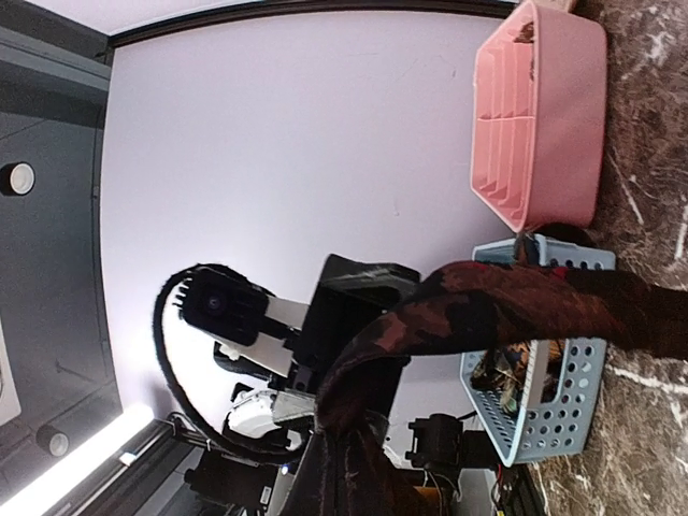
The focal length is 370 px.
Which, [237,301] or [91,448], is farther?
[91,448]

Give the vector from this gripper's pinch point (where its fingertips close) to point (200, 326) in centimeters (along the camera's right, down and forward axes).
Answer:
(-7.6, -1.3, 10.5)

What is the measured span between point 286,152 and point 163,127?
0.30 metres

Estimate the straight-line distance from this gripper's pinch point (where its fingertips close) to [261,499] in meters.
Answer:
0.99

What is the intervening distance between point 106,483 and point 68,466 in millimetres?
88

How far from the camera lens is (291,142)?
69.1 centimetres

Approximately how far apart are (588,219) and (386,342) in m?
0.32

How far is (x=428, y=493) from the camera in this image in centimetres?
72.6

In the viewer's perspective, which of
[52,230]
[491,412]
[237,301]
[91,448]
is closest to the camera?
[237,301]

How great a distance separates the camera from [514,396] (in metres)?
0.36

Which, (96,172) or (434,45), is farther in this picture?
(96,172)

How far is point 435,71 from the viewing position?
62.8cm

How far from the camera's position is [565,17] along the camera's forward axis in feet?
0.79

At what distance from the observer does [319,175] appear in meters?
0.69

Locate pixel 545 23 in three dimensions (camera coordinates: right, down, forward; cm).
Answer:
(19.0, -21.1, 24.6)

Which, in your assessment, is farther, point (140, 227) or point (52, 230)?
point (52, 230)

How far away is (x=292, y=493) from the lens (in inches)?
2.50

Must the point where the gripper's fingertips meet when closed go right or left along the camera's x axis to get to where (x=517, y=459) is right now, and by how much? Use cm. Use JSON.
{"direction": "right", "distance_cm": 16.3}

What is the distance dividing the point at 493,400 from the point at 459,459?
131mm

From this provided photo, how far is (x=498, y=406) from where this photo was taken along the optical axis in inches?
15.46

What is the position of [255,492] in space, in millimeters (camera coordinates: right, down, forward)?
(-217, 647, 863)

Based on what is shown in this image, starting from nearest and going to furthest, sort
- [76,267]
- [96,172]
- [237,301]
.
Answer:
[237,301], [76,267], [96,172]

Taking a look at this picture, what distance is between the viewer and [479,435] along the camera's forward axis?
490 millimetres

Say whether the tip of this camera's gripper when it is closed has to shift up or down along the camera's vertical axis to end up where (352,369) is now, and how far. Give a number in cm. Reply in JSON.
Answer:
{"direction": "up", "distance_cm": 2.2}

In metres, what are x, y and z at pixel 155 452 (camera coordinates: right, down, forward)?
(-0.431, 0.467, 0.735)

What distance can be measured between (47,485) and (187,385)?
1.363ft

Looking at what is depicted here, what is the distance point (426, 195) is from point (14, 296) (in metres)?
2.60
